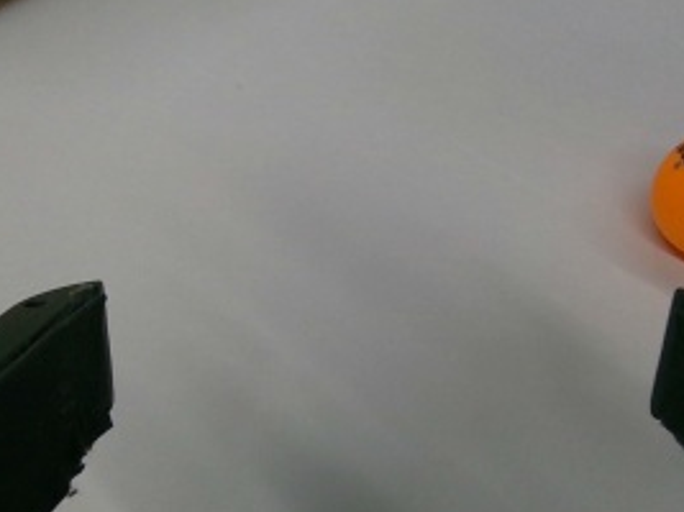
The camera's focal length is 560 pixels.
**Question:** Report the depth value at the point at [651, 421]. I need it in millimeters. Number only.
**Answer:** 143

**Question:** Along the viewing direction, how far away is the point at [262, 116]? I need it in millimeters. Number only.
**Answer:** 211

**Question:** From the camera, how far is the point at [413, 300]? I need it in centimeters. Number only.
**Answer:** 16.5

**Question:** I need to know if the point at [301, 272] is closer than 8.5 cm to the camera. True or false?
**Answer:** False.

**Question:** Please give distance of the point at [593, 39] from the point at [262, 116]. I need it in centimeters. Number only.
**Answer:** 13.9

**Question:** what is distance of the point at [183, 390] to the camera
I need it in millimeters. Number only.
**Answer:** 152

